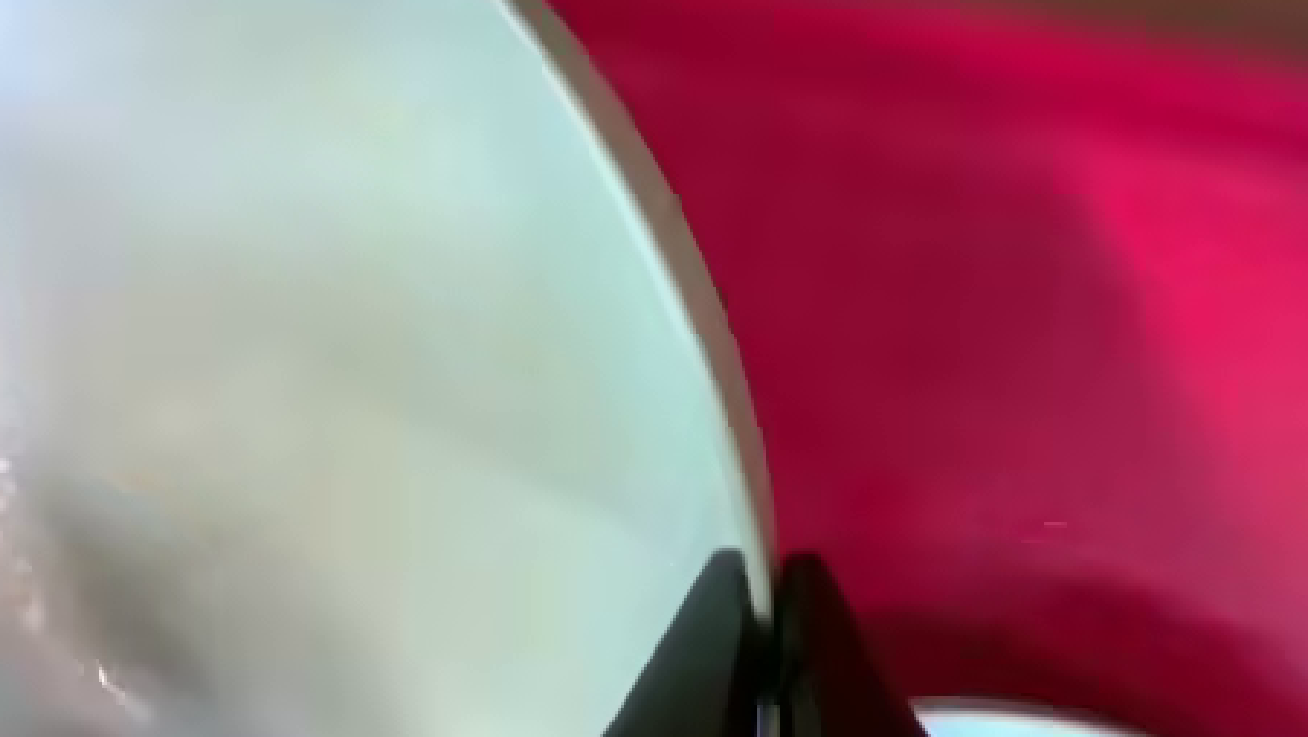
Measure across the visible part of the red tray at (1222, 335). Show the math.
Physical size ≈ 12.2 cm
Edges: (1036, 699), (1154, 48)
Size in pixels = sqrt((1154 - 1036)^2 + (699 - 48)^2) = 662 px
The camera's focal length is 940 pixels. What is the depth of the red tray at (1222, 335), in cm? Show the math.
Distance from the camera = focal length * physical size / size in pixels = 940 * 12.2 / 662 = 17.3 cm
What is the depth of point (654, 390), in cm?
9.4
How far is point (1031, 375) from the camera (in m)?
0.172
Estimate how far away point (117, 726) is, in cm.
13.1
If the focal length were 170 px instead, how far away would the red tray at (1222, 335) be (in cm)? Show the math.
Distance from the camera = focal length * physical size / size in pixels = 170 * 12.2 / 662 = 3.1 cm
